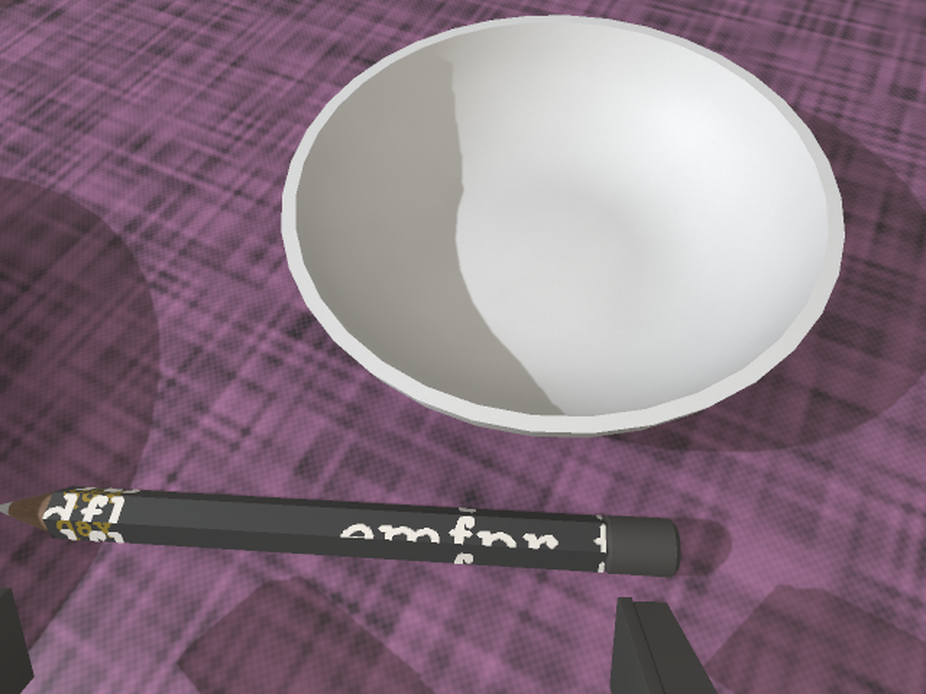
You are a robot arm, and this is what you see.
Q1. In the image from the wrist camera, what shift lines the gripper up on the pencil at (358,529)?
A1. Right: 0.3 centimeters, up: 0.4 centimeters.

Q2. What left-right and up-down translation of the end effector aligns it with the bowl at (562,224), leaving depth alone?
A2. Right: 4.7 centimeters, up: 5.4 centimeters.

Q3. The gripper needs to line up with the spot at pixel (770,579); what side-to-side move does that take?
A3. Right: 8.1 centimeters.

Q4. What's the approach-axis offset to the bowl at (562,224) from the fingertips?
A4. 8.4 centimeters.

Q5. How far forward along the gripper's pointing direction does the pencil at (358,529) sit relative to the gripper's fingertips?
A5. 2.2 centimeters.

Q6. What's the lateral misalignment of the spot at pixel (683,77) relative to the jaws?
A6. Right: 7.6 centimeters.

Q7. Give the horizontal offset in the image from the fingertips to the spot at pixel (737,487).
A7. Right: 7.9 centimeters.

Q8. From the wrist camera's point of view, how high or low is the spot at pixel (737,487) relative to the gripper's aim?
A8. Up: 0.6 centimeters.

